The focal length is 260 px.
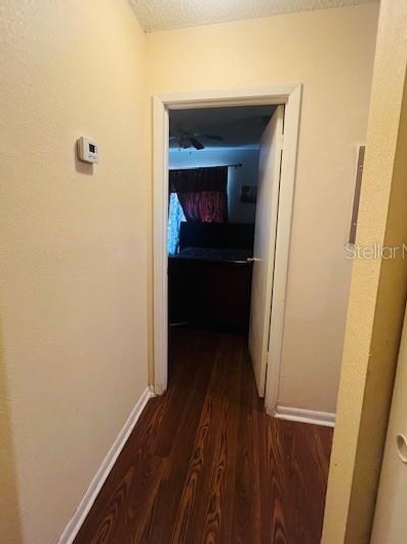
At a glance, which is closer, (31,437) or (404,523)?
(404,523)

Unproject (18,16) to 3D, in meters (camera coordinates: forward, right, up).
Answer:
(0.66, -0.53, 0.73)

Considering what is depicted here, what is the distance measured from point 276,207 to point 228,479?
151 centimetres

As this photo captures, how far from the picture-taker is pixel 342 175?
4.79 feet

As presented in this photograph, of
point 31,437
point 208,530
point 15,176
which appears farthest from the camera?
point 208,530

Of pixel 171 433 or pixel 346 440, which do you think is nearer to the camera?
pixel 346 440

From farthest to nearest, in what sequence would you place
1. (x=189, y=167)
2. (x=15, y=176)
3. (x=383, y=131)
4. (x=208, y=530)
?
(x=189, y=167), (x=208, y=530), (x=15, y=176), (x=383, y=131)

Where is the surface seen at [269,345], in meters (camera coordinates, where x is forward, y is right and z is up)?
(1.79, 0.43, -0.47)

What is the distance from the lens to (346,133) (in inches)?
55.3

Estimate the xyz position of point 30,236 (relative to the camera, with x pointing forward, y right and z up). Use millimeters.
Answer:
(795, -549, 116)

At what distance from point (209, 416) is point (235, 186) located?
3497 millimetres

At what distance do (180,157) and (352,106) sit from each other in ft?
11.4

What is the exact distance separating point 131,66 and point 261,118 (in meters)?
1.85

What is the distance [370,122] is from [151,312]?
160 cm

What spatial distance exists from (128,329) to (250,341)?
132 cm

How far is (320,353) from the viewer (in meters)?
1.73

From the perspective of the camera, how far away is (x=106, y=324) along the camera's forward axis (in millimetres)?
1309

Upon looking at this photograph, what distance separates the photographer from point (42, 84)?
2.53 feet

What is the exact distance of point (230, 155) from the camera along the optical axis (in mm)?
4266

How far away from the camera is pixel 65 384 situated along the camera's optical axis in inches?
41.0

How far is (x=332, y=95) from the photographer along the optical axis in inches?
54.0

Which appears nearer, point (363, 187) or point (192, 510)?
point (363, 187)

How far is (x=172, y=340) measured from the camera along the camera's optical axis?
9.17ft
